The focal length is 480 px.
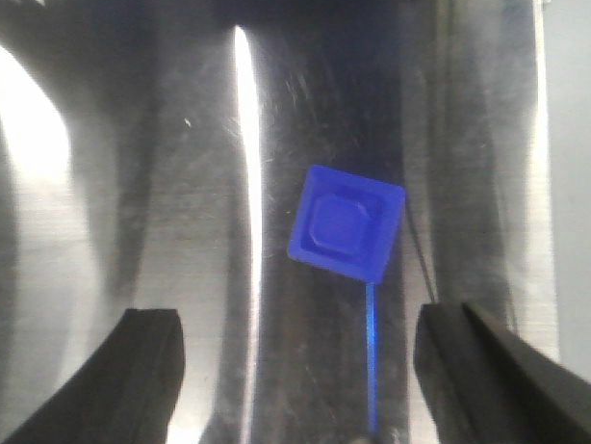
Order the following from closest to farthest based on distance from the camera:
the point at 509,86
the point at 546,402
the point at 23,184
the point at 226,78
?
the point at 546,402, the point at 509,86, the point at 226,78, the point at 23,184

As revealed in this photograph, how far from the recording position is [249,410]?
299 millimetres

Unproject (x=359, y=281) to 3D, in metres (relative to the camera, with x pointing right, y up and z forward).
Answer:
(0.038, -0.036, 0.283)

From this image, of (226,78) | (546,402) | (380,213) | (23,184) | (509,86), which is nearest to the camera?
(546,402)

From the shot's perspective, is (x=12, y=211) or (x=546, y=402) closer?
(x=546, y=402)

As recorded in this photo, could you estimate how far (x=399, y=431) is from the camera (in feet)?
0.912

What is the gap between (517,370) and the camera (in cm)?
8.3

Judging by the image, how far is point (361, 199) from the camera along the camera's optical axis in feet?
0.770

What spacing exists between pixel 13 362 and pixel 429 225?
293mm

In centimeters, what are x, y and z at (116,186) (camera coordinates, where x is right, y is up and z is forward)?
(-11.9, 2.4, 31.7)

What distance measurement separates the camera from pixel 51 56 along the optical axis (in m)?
0.331

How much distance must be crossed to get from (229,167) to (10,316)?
18.7cm

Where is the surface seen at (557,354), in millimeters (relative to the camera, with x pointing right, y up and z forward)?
(140, -71, 256)

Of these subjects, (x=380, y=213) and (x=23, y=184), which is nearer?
(x=380, y=213)

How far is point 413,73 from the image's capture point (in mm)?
279

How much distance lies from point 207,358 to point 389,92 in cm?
20.0

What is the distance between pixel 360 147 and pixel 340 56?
0.058 meters

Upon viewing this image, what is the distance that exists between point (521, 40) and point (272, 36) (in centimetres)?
14.6

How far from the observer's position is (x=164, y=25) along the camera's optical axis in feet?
1.027

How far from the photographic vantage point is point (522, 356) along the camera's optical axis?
0.283 feet

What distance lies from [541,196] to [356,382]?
0.150 m

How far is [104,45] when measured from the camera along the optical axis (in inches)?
12.67

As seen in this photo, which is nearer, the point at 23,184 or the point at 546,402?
the point at 546,402
